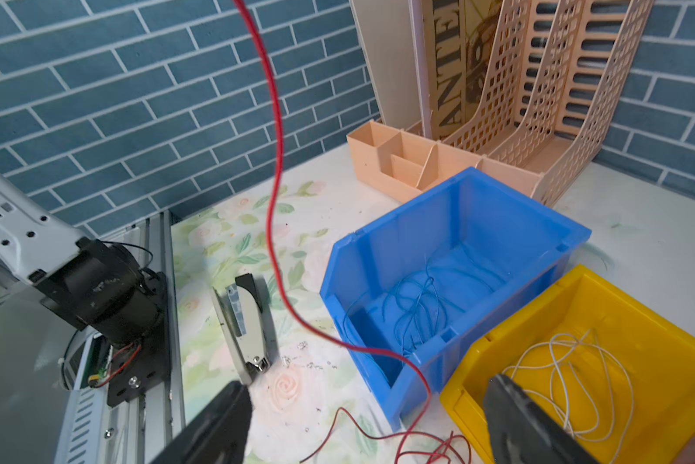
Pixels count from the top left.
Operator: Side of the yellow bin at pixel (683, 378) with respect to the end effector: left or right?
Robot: right
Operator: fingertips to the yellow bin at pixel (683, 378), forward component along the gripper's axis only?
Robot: around 0.102 m
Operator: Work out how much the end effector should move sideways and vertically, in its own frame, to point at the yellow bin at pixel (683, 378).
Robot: right by 0.265 m, then down by 0.127 m
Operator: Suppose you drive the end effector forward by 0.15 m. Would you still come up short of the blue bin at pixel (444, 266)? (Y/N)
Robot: Y
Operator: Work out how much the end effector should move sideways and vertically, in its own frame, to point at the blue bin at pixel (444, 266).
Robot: right by 0.116 m, then down by 0.150 m
